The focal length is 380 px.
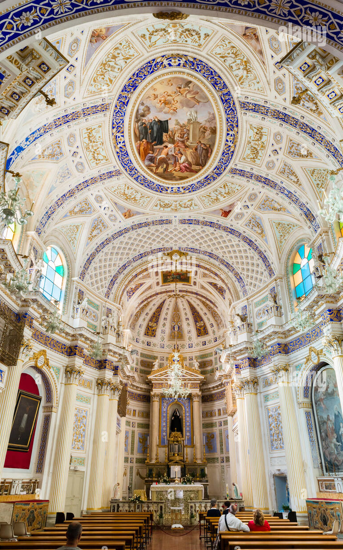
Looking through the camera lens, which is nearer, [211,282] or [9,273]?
[9,273]

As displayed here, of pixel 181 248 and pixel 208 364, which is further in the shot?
pixel 208 364

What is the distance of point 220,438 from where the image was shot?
24284 mm

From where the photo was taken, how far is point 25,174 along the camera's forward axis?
45.5 ft

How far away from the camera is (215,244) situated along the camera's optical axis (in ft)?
66.8

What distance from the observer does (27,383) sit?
47.2 ft

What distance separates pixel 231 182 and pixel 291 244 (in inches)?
164

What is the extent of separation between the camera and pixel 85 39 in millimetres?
11484

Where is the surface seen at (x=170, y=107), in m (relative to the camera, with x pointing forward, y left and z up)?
(14.35, 0.05, 6.22)

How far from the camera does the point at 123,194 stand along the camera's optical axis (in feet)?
56.4

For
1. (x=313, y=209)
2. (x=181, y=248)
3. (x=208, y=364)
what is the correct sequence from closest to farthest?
(x=313, y=209) < (x=181, y=248) < (x=208, y=364)

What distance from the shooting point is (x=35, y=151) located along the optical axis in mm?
13121

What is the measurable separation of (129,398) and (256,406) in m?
9.60

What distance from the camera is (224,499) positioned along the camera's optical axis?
821 inches

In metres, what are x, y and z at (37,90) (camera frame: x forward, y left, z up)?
(6.94, 2.40, 3.30)

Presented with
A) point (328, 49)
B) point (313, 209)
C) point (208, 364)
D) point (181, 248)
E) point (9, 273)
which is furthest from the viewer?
point (208, 364)

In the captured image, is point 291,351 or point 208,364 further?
point 208,364

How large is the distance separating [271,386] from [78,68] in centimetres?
1487

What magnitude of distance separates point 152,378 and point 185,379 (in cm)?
227

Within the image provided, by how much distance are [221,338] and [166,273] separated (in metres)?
6.51

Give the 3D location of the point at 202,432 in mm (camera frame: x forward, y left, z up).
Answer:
(25563, -2129, -10668)

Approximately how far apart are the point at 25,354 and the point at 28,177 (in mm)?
6445

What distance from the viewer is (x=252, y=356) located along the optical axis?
741 inches
